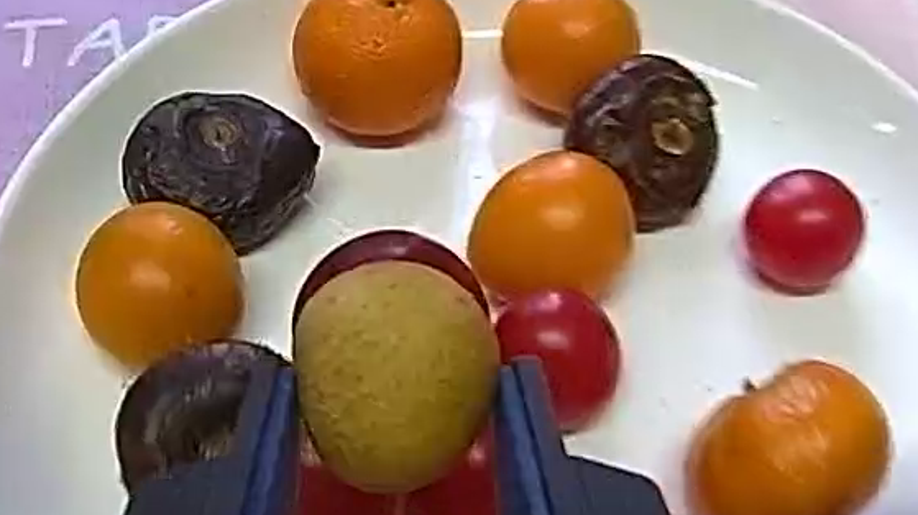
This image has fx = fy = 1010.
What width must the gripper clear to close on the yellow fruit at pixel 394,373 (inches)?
0.9 inches
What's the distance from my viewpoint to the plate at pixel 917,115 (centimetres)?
25.3 centimetres
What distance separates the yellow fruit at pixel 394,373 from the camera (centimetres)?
11.0 centimetres
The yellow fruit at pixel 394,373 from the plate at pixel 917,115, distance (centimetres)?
20.6 centimetres
